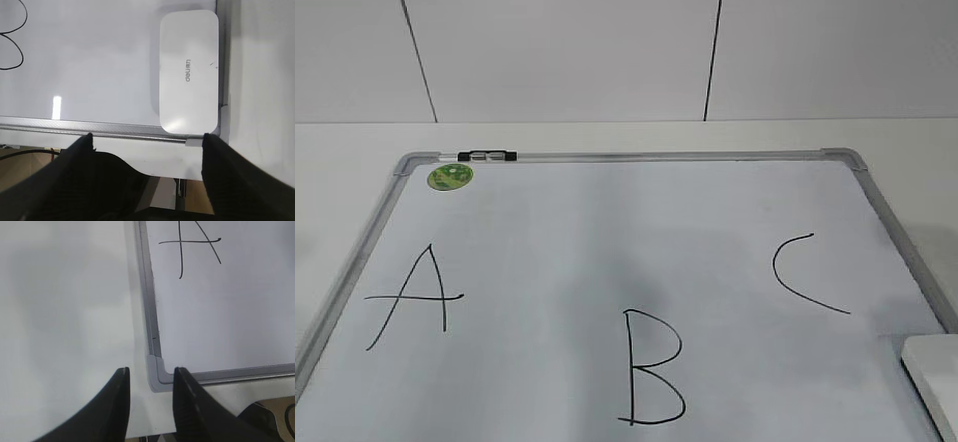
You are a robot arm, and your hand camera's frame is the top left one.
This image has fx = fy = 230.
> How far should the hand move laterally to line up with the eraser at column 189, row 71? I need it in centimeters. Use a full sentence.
Centering the tool tip on the eraser at column 189, row 71 calls for a sideways translation of 4.7 cm right.
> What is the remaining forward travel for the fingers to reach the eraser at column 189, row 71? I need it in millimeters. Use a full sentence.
Projected onto the approach axis, the distance from the fingertips to the eraser at column 189, row 71 comes to 128 mm.
